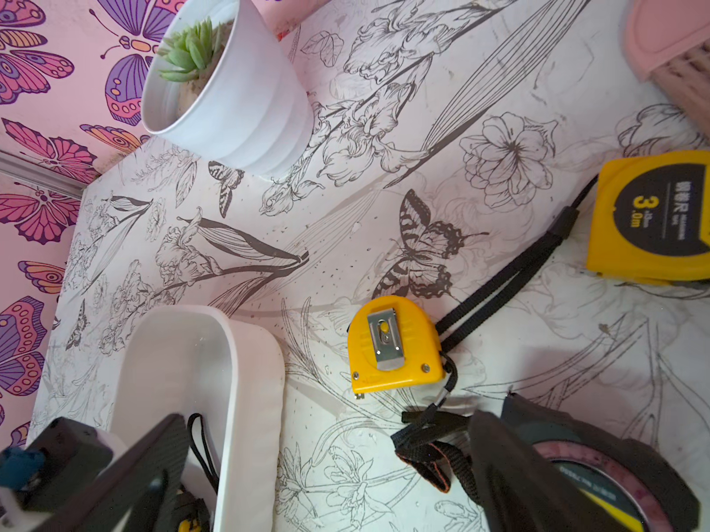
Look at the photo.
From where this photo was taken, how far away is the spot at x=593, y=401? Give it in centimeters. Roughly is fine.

16 cm.

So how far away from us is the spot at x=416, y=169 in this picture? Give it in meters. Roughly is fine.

0.24 m.

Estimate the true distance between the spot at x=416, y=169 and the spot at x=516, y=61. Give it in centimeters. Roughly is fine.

9 cm.

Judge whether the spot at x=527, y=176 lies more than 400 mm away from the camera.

No.

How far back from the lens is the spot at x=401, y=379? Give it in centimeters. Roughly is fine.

18 cm.

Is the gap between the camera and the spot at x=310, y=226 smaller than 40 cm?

Yes.

